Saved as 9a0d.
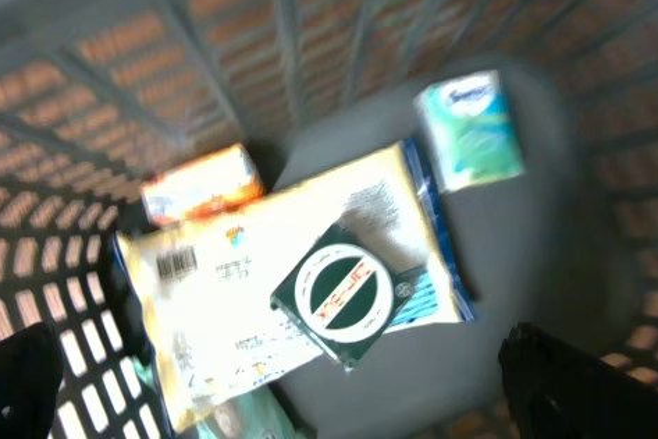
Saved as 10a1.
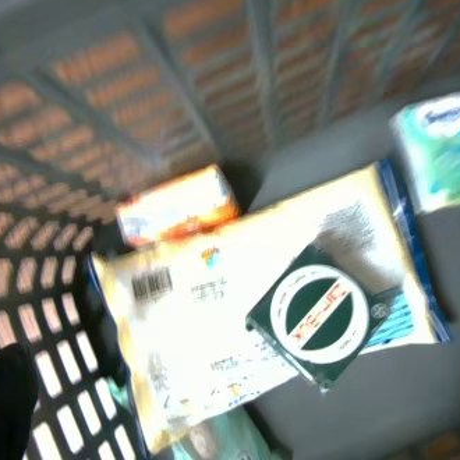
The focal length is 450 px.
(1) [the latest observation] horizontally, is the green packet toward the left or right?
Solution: right
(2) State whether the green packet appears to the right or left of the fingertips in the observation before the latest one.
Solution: right
